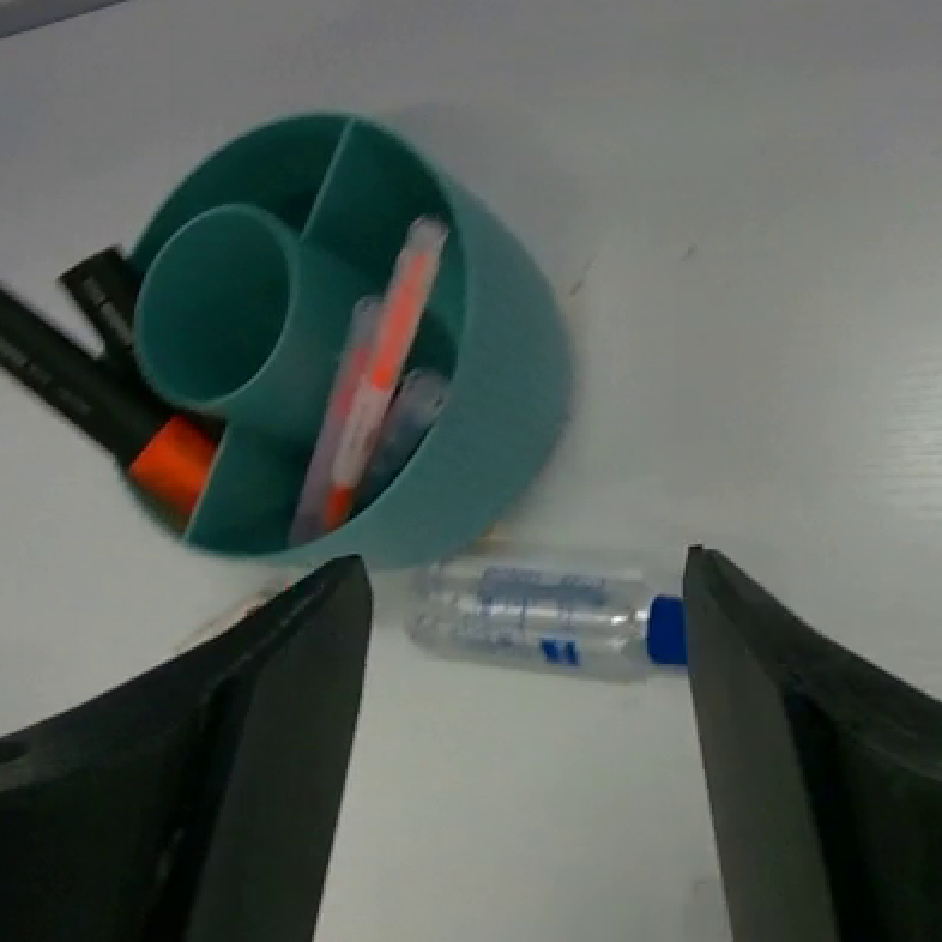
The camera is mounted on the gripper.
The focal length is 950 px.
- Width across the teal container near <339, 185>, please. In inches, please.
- about 4.9 inches
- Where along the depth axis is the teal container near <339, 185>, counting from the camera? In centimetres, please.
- about 29.4 centimetres
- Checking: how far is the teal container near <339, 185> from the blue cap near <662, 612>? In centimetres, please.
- about 16.9 centimetres
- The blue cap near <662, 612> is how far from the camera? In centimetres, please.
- about 30.6 centimetres
